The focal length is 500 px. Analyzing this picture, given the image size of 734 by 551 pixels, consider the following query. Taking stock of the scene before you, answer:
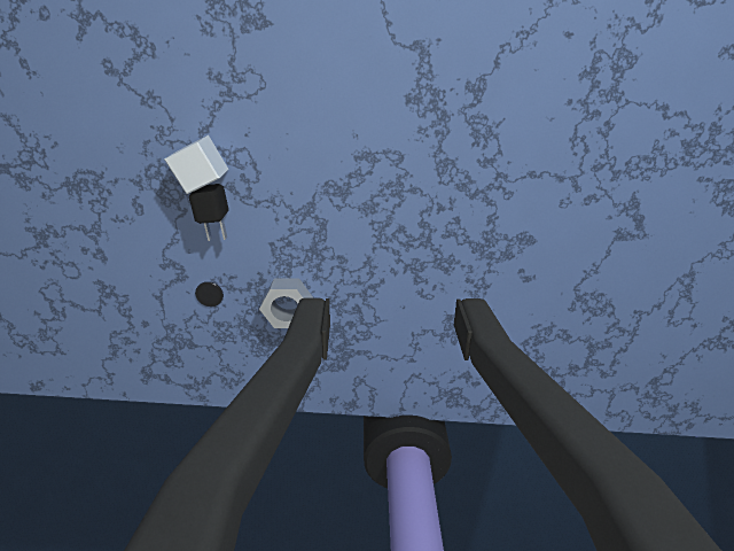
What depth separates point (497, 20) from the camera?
0.349 metres

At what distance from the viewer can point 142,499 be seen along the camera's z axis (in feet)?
6.101

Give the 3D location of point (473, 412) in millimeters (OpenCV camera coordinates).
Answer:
(107, 139, 505)

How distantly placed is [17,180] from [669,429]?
647 millimetres

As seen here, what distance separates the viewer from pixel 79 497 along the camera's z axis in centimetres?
185.3

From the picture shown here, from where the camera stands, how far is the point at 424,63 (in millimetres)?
362

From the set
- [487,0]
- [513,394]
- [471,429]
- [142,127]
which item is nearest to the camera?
[513,394]

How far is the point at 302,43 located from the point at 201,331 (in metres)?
0.264

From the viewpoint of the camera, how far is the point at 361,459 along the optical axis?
1.775 metres

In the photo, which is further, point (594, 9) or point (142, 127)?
point (142, 127)

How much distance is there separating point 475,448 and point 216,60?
5.450 ft

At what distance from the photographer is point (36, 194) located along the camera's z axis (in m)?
0.403

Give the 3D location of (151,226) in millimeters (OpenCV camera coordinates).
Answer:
(-179, -41, 416)

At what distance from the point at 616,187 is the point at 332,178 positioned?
229 millimetres

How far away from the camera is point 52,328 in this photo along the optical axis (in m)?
0.459

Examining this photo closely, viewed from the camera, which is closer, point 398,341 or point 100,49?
point 100,49

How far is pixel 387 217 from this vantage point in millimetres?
413
